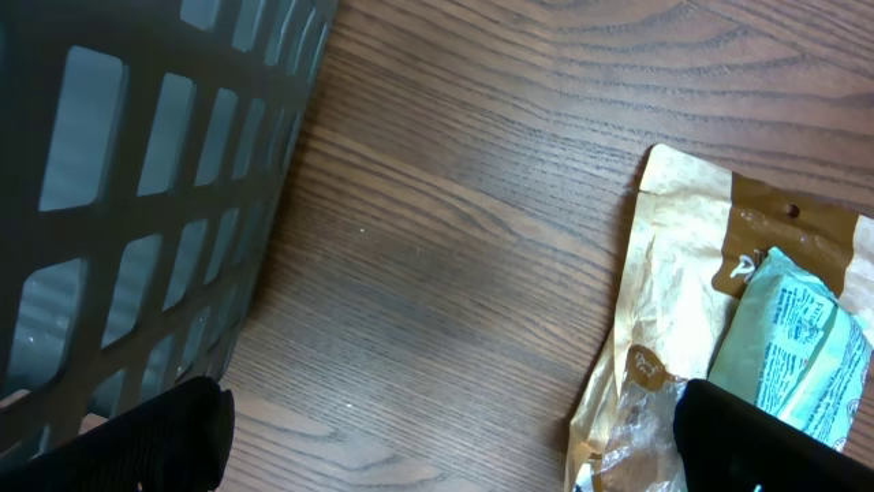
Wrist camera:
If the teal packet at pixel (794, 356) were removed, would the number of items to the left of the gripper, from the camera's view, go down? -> no
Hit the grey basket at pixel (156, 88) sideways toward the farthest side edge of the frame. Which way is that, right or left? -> right
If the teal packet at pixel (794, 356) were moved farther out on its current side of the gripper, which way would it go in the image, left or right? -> right
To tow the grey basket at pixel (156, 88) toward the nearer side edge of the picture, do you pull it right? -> no
